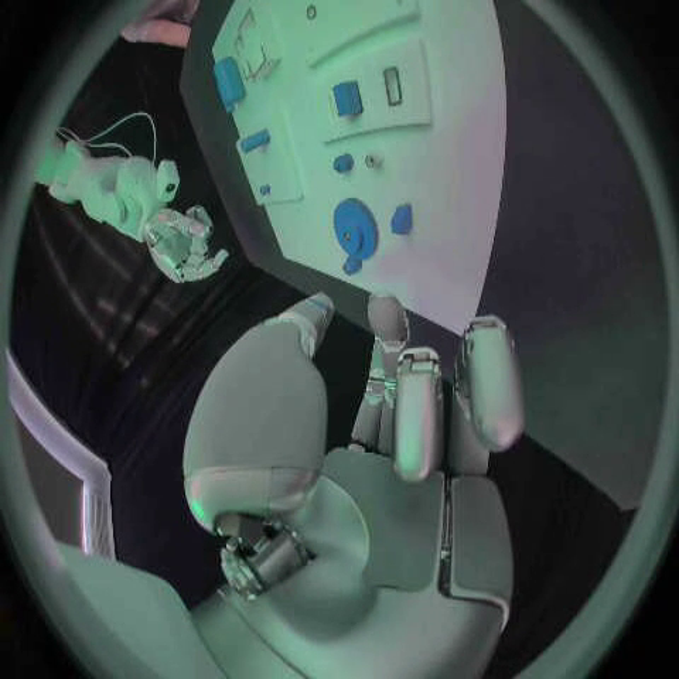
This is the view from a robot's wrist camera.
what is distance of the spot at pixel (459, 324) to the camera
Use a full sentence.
Relative to the camera, the spot at pixel (459, 324) sits at a depth of 204mm.
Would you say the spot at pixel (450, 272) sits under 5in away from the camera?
no
